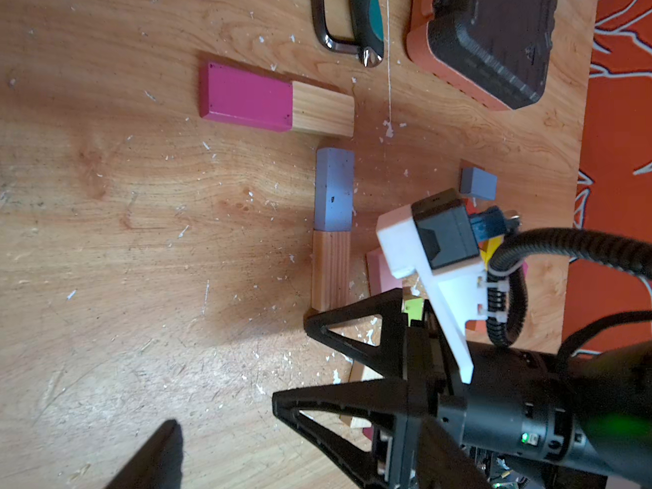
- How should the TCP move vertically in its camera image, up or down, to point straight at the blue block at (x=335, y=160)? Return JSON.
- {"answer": "up"}
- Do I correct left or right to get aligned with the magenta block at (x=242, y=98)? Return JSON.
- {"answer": "left"}
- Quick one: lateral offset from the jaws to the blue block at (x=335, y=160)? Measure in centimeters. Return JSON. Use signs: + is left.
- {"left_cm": -2.8}
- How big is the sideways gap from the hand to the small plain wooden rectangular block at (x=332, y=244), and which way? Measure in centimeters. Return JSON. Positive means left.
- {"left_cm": -2.6}
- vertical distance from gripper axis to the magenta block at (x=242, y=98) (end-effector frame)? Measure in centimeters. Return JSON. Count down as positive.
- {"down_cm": -7.1}
